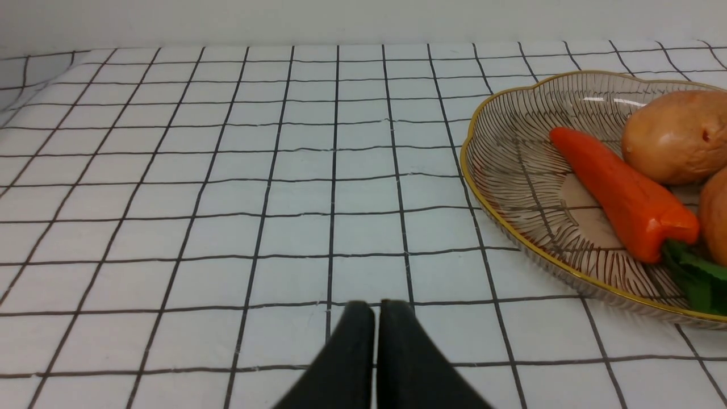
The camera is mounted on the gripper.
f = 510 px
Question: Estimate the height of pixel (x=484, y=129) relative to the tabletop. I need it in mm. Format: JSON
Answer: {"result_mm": 41}

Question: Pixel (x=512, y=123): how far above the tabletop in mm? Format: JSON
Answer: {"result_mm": 29}

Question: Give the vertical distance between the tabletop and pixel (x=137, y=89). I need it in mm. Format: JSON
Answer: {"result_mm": 0}

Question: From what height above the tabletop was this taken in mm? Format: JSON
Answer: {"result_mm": 233}

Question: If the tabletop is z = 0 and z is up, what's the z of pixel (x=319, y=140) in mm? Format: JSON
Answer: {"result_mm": 0}

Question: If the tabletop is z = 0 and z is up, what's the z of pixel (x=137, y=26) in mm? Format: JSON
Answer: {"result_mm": 25}

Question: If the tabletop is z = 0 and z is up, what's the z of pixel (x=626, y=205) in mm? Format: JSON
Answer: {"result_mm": 29}

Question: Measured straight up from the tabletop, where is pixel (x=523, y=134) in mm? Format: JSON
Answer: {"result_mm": 19}

